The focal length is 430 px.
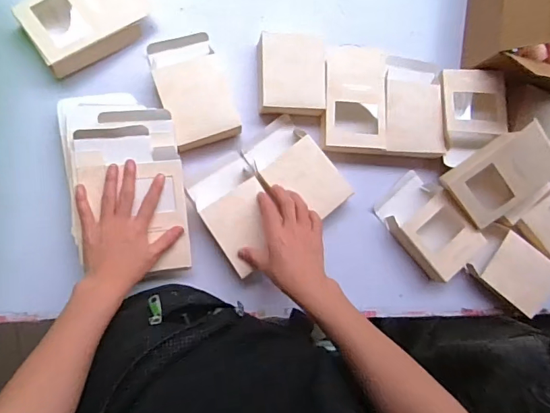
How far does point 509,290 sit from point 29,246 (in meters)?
0.681

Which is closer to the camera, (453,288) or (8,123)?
(8,123)

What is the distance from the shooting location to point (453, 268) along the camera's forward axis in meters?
0.640

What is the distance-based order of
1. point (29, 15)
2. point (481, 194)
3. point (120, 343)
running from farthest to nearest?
1. point (481, 194)
2. point (29, 15)
3. point (120, 343)

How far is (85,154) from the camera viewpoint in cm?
52.1

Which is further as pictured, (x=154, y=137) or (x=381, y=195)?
(x=381, y=195)

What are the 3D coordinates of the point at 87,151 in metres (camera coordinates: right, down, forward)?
(-0.228, -0.067, 0.521)

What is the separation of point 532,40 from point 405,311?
40.3 centimetres

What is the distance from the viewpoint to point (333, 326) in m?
0.455

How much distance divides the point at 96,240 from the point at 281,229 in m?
0.221

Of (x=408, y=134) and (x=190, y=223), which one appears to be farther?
(x=408, y=134)

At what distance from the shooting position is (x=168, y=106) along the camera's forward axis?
0.563 m

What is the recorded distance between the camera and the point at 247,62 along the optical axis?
0.623 m

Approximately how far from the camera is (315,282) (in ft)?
1.608

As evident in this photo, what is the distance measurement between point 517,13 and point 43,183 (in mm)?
676

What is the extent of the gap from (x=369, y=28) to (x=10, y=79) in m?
0.511

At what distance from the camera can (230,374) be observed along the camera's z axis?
1.504 feet

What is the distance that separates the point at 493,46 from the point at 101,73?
552 millimetres

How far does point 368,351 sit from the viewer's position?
0.425m

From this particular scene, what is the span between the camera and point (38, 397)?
1.146 ft

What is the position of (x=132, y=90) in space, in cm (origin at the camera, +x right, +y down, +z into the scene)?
(-20.1, -16.4, 60.3)

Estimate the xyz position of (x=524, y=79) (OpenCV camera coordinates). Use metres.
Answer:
(0.385, -0.196, 0.659)

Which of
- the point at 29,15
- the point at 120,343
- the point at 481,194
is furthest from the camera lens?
the point at 481,194
